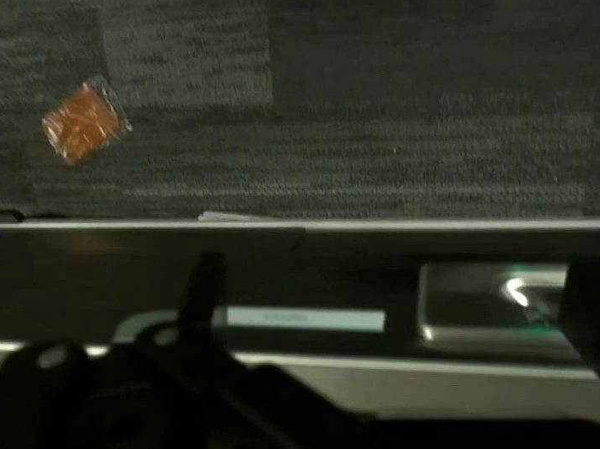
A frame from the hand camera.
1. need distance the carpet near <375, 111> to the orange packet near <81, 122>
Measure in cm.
57.5
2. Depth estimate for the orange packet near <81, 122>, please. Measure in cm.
122.1
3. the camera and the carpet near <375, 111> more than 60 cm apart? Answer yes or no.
Yes.
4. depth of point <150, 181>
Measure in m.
1.232
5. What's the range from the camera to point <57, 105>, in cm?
122.1
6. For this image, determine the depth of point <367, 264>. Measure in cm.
80.2
